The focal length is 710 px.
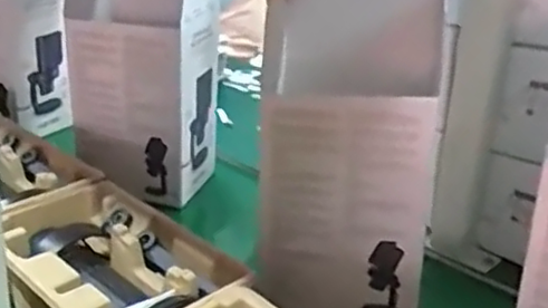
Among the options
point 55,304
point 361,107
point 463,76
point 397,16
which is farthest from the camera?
point 463,76

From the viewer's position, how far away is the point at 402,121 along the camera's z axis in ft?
2.015

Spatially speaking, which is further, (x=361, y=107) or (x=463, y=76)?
(x=463, y=76)

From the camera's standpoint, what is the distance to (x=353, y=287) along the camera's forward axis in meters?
0.684

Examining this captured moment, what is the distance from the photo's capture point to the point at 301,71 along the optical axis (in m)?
0.682

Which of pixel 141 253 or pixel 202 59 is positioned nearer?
pixel 141 253

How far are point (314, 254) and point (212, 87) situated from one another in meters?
0.318

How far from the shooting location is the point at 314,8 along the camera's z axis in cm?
65.8

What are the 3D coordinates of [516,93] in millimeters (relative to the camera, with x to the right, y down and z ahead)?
(241, -61, 740)

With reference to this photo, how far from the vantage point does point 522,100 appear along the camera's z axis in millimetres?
738

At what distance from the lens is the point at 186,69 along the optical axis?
2.695ft

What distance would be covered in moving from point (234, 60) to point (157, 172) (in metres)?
0.546

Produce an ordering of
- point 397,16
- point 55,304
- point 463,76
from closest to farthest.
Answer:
point 55,304
point 397,16
point 463,76

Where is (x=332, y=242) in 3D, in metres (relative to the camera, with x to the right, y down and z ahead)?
(0.052, 0.081, 0.666)

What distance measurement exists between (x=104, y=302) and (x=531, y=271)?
0.319 m

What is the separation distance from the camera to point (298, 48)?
672mm

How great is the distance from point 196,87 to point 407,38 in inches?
11.28

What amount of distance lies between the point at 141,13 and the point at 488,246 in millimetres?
508

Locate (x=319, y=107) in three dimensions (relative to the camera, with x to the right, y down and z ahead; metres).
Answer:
(0.038, -0.039, 0.606)

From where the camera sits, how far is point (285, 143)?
0.616 meters

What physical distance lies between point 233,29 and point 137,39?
715mm

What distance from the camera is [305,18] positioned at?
0.662 meters
